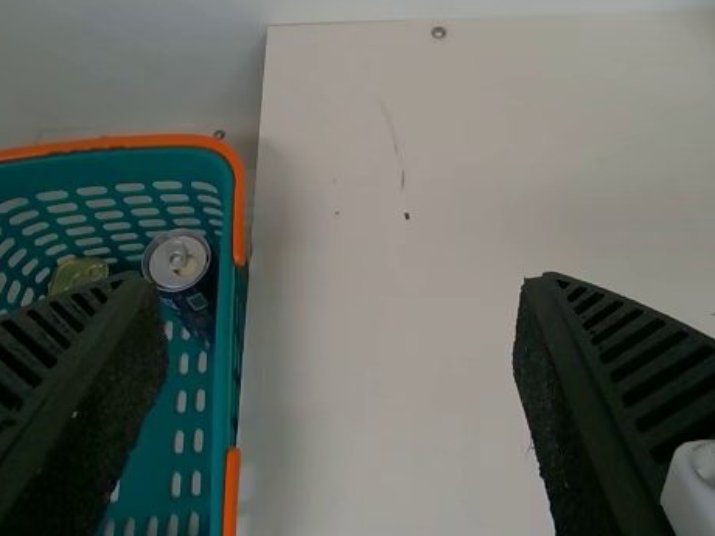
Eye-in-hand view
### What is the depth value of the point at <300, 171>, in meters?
About 0.525 m

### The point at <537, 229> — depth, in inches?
About 19.2 in

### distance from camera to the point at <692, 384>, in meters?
About 0.083 m

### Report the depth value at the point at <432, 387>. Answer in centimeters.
About 44.3 cm

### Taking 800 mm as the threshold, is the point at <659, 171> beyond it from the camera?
No

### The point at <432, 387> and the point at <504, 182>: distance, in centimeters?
About 18.5 cm

